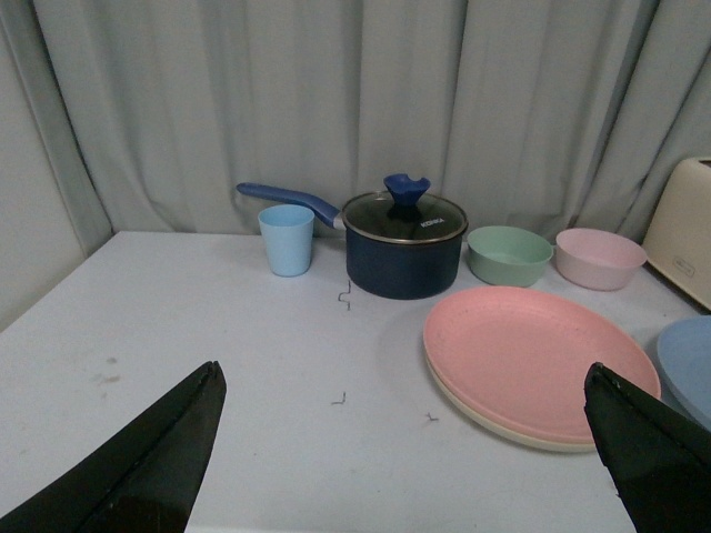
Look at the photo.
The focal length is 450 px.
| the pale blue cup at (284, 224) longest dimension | 10.2 centimeters. |
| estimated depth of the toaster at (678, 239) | 60.4 centimeters. |
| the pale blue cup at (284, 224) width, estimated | 6.4 centimeters. |
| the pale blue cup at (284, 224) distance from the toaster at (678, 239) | 54.6 centimeters. |
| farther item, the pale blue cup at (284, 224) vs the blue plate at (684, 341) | The pale blue cup. |
